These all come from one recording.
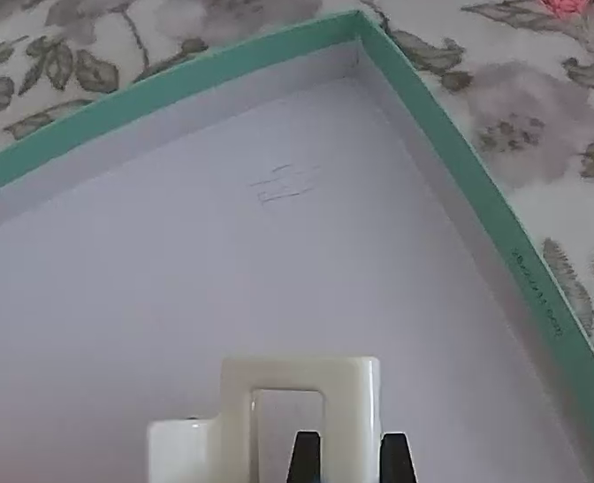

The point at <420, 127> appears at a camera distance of 0.176 m.
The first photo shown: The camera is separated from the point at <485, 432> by 0.142 m.
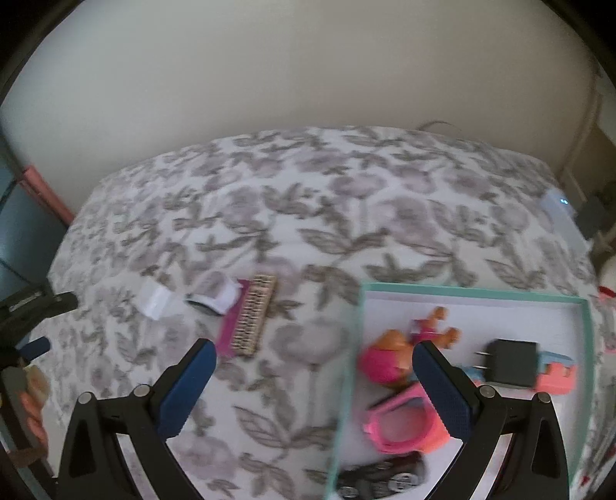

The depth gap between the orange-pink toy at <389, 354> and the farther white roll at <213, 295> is 0.063 m.
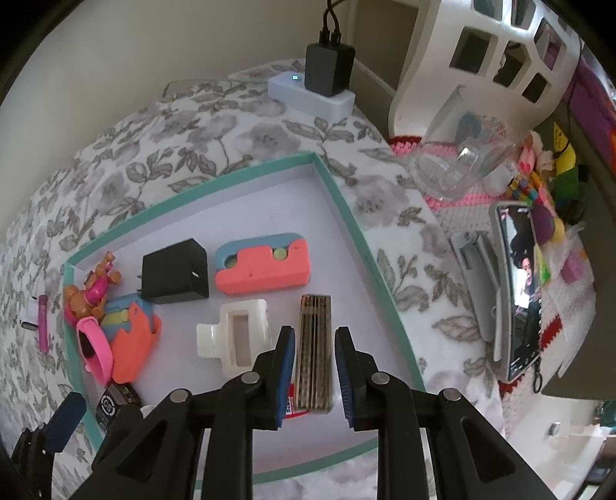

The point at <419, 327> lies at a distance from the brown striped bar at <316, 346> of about 0.104 m.
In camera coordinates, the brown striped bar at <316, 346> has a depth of 0.125 m.
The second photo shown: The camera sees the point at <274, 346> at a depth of 0.214 m.
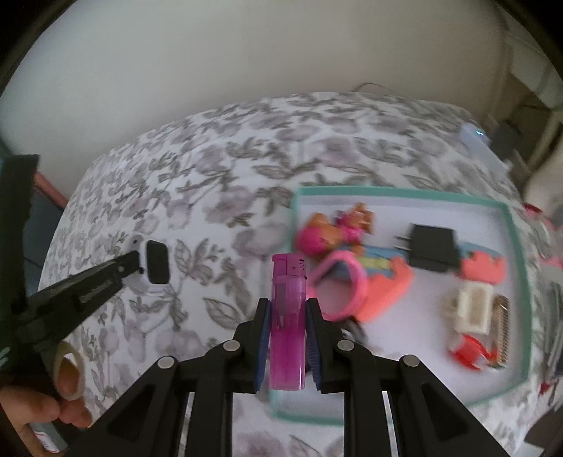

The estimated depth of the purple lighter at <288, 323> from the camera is 0.117 m.
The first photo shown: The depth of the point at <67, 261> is 0.184 m.
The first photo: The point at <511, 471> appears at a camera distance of 0.135 m.
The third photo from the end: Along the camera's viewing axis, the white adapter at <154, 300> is 0.234 m out.
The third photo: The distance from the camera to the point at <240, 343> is 0.146 m.
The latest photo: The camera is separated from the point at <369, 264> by 0.196 m.
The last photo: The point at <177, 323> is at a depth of 0.232 m.
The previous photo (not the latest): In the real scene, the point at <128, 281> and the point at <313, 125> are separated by 0.271 m, point to point.
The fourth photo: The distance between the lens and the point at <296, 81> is 0.392 m.
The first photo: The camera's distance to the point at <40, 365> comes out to 0.167 m.
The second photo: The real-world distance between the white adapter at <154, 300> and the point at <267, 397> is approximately 0.172 m.
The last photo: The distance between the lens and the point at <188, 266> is 0.262 m.
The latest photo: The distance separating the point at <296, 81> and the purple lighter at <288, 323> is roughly 0.508 m.
